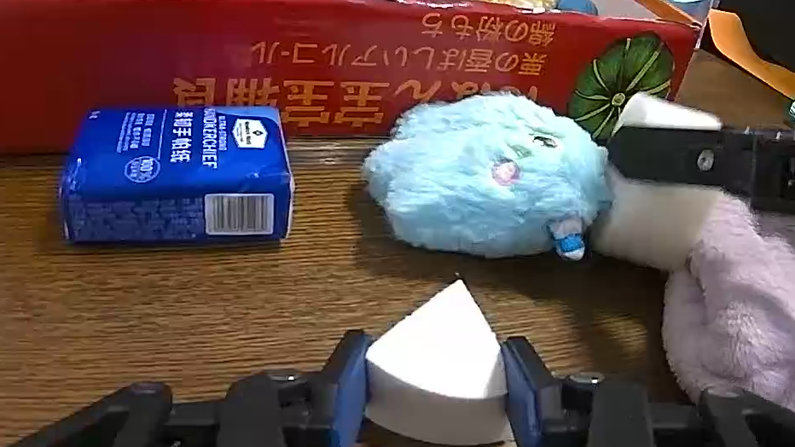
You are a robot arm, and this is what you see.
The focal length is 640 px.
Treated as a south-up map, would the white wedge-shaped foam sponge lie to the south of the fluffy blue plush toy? no
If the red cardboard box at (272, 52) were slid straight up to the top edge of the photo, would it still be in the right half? no
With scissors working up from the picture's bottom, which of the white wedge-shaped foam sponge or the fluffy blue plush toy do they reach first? the white wedge-shaped foam sponge
